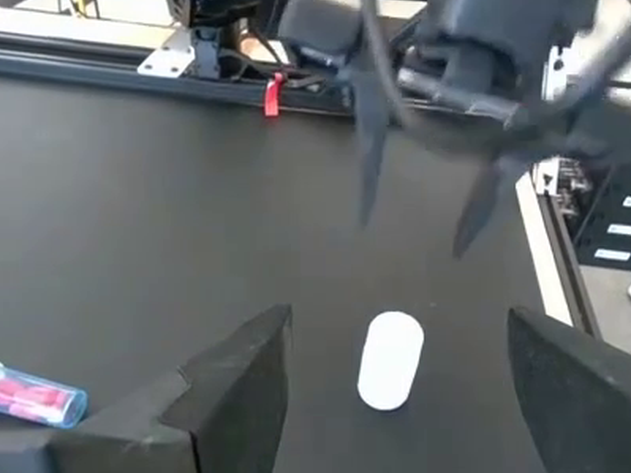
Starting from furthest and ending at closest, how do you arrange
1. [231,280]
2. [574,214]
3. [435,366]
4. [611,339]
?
[611,339] → [574,214] → [231,280] → [435,366]

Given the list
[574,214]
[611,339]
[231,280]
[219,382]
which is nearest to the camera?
[219,382]

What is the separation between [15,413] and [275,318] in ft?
0.89

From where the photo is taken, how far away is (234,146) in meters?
0.53

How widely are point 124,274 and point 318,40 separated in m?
0.24

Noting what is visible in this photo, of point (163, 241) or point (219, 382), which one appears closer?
point (219, 382)

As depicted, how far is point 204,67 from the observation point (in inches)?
22.99

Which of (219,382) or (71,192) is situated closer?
(219,382)

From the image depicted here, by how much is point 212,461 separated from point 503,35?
20.5 centimetres

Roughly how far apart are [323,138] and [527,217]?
22.2 centimetres

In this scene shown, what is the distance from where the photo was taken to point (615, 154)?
0.774 ft

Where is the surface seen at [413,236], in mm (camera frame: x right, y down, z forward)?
(85, 0, 437)

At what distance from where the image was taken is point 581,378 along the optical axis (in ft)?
0.24

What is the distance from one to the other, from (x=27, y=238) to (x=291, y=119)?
0.922ft

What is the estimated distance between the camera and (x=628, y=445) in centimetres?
6.3

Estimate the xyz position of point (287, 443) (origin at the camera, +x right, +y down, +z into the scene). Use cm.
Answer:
(-1.6, 12.1, 30.1)

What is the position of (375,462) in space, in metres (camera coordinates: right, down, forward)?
(0.035, 0.131, 0.293)

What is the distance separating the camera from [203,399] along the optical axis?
67mm

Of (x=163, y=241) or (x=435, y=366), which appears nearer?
(x=435, y=366)

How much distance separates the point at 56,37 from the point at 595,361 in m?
0.74

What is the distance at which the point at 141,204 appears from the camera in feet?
1.49

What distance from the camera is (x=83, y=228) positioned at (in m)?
0.43

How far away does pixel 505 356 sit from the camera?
0.35 m
